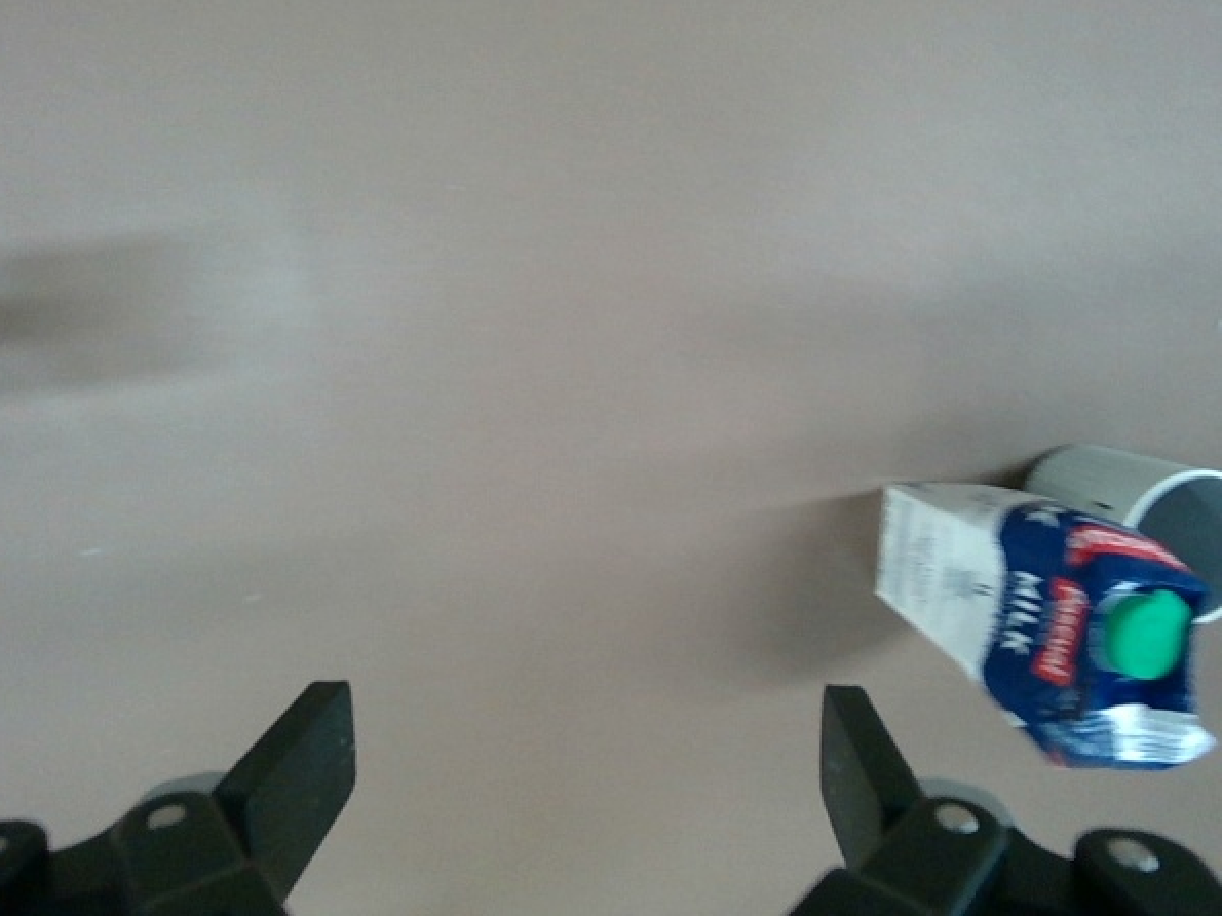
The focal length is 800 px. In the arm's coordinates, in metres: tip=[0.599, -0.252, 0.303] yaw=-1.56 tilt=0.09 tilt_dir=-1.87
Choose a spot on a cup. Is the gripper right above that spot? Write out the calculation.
Cup: pixel (1198, 510)
Spot straight below the gripper: (574, 478)
Offset right in the picture ≈ 0.349 m
Offset up in the picture ≈ -0.020 m
Picture right, in the arm's axes = (cos(yaw), sin(yaw)) = (cos(-1.56), sin(-1.56)) = (0.011, -1.000)
Picture up, in the arm's axes = (-sin(yaw), cos(yaw)) = (1.000, 0.011)
Move = offset right · picture right + offset up · picture up = 0.349 · (0.011, -1.000) + (-0.020) · (1.000, 0.011) = (-0.016, -0.349) m
Goal = tip + move = (0.599, -0.252) + (-0.016, -0.349) = (0.583, -0.601) m
Distance to move = √((-0.016)² + (-0.349)²) = 0.349 m
Lined up (within 0.02 m)? 0.349 ≥ 0.02, so no
